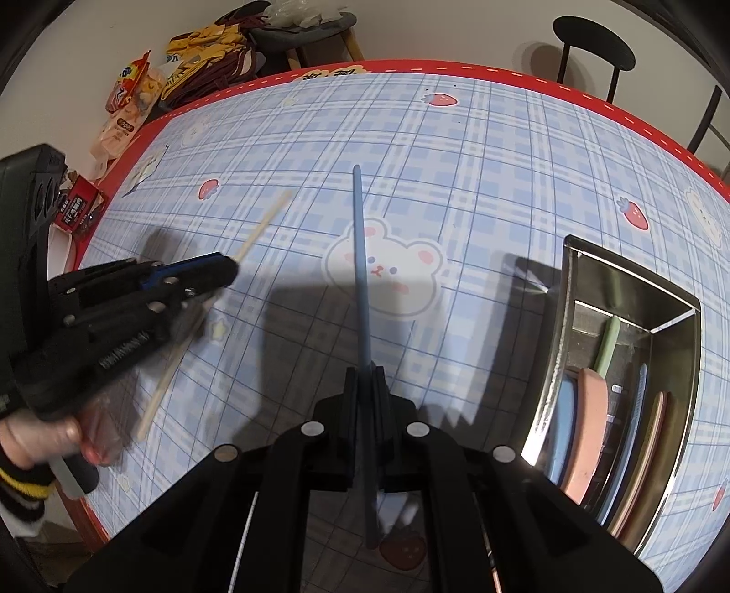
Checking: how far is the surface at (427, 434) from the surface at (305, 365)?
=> 3.2 in.
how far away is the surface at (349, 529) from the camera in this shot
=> 4.2 in.
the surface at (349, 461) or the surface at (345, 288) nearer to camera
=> The surface at (349, 461).
